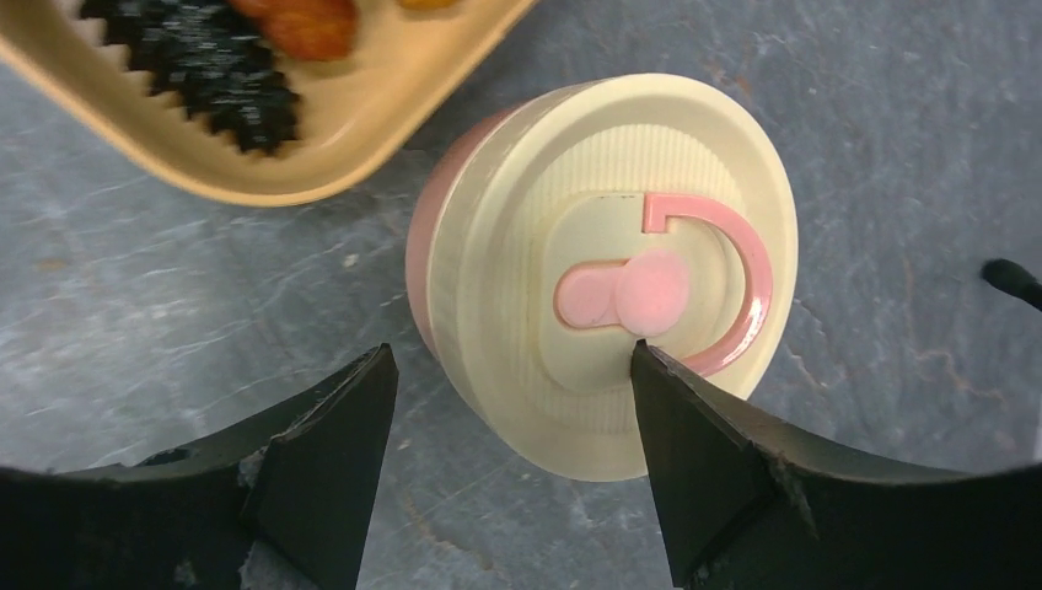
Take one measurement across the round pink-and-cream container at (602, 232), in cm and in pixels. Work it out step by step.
Physical size ~ 11.1 cm
Edges: (451, 381), (771, 142)
Size in the image = sqrt((771 - 451)**2 + (381 - 142)**2) = 399 px
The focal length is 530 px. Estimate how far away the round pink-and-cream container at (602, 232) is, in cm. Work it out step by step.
Distance = focal length * physical size / size in the image = 530 * 11.1 / 399 = 14.7 cm
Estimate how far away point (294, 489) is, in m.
0.082
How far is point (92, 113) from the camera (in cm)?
10.7
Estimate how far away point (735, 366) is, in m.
0.159
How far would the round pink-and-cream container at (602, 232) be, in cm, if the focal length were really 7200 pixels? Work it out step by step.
Distance = focal length * physical size / size in the image = 7200 * 11.1 / 399 = 200.3 cm
